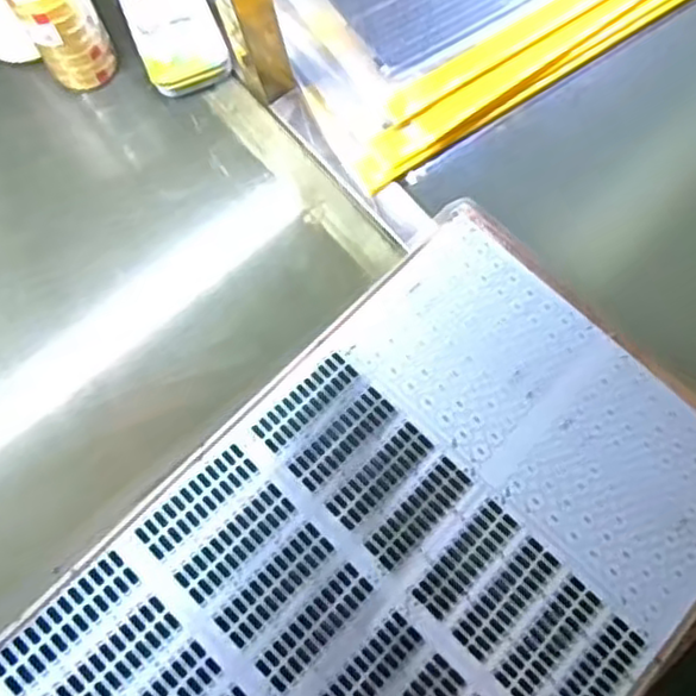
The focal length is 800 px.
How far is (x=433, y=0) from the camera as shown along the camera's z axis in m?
0.631

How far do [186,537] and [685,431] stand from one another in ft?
1.042

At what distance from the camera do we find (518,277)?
557 mm

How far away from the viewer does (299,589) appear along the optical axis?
506 mm

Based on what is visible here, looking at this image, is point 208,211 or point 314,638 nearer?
point 314,638

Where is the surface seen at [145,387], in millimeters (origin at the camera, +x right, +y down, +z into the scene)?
(-133, 24, 575)

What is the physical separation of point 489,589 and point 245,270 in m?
0.273

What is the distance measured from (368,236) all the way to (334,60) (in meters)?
0.156

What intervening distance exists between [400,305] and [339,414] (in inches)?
3.36

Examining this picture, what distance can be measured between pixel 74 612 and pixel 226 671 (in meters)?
0.088

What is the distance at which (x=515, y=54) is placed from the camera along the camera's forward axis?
607 mm

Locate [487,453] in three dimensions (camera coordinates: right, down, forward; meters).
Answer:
(0.092, 0.068, 0.529)

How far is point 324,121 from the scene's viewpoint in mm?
620

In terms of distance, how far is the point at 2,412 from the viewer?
0.576 m

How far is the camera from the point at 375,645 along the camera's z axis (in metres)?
0.498

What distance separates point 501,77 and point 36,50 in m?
0.351

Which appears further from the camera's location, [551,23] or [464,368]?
[551,23]

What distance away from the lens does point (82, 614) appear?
46.8cm

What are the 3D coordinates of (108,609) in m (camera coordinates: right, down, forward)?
(-0.124, 0.137, 0.474)

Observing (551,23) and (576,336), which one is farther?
(551,23)

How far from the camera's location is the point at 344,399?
0.544 meters
